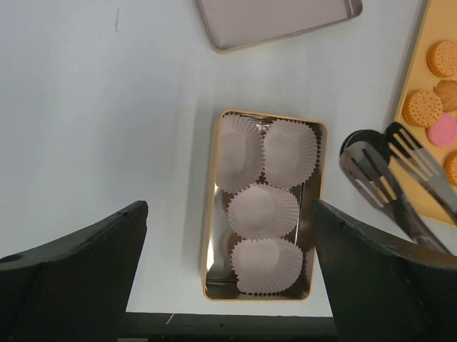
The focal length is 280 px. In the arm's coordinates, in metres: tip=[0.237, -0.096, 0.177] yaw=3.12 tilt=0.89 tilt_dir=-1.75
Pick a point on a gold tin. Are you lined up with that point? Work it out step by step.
Gold tin: at (219, 238)
Spot straight below the gripper: (201, 188)
Error right in the picture ~ 0.017 m
Error up in the picture ~ -0.054 m
Picture right, in the arm's axes = (cos(yaw), sin(yaw)) = (cos(3.12), sin(3.12)) = (-1.000, 0.022)
Picture up, in the arm's axes = (-sin(yaw), cos(yaw)) = (-0.022, -1.000)
Move = error right * picture right + error up * picture up = 0.017 * (-1.000, 0.022) + (-0.054) * (-0.022, -1.000) = (-0.016, 0.054) m
Goal = tip + move = (0.237, -0.096) + (-0.016, 0.054) = (0.221, -0.042) m
Distance to move = sqrt((-0.016)**2 + 0.054**2) = 0.056 m
Lined up (within 0.02 m)? 0.056 >= 0.02, so no
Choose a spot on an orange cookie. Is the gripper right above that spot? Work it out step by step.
Orange cookie: at (423, 106)
Spot straight below the gripper: (201, 188)
Error right in the picture ~ 0.282 m
Error up in the picture ~ 0.099 m
Picture right, in the arm's axes = (cos(yaw), sin(yaw)) = (cos(3.12), sin(3.12)) = (-1.000, 0.022)
Picture up, in the arm's axes = (-sin(yaw), cos(yaw)) = (-0.022, -1.000)
Move = error right * picture right + error up * picture up = 0.282 * (-1.000, 0.022) + 0.099 * (-0.022, -1.000) = (-0.284, -0.093) m
Goal = tip + move = (0.237, -0.096) + (-0.284, -0.093) = (-0.047, -0.189) m
Distance to move = sqrt((-0.284)**2 + (-0.093)**2) = 0.299 m
Lined up (within 0.02 m)? 0.299 >= 0.02, so no
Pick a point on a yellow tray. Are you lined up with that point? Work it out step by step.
Yellow tray: at (438, 26)
Spot straight below the gripper: (201, 188)
Error right in the picture ~ 0.315 m
Error up in the picture ~ 0.207 m
Picture right, in the arm's axes = (cos(yaw), sin(yaw)) = (cos(3.12), sin(3.12)) = (-1.000, 0.022)
Picture up, in the arm's axes = (-sin(yaw), cos(yaw)) = (-0.022, -1.000)
Move = error right * picture right + error up * picture up = 0.315 * (-1.000, 0.022) + 0.207 * (-0.022, -1.000) = (-0.320, -0.200) m
Goal = tip + move = (0.237, -0.096) + (-0.320, -0.200) = (-0.083, -0.296) m
Distance to move = sqrt((-0.320)**2 + (-0.200)**2) = 0.377 m
Lined up (within 0.02 m)? 0.377 >= 0.02, so no
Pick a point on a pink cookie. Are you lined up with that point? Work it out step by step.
Pink cookie: at (441, 133)
Spot straight below the gripper: (201, 188)
Error right in the picture ~ 0.319 m
Error up in the picture ~ 0.066 m
Picture right, in the arm's axes = (cos(yaw), sin(yaw)) = (cos(3.12), sin(3.12)) = (-1.000, 0.022)
Picture up, in the arm's axes = (-sin(yaw), cos(yaw)) = (-0.022, -1.000)
Move = error right * picture right + error up * picture up = 0.319 * (-1.000, 0.022) + 0.066 * (-0.022, -1.000) = (-0.320, -0.059) m
Goal = tip + move = (0.237, -0.096) + (-0.320, -0.059) = (-0.083, -0.155) m
Distance to move = sqrt((-0.320)**2 + (-0.059)**2) = 0.325 m
Lined up (within 0.02 m)? 0.325 >= 0.02, so no
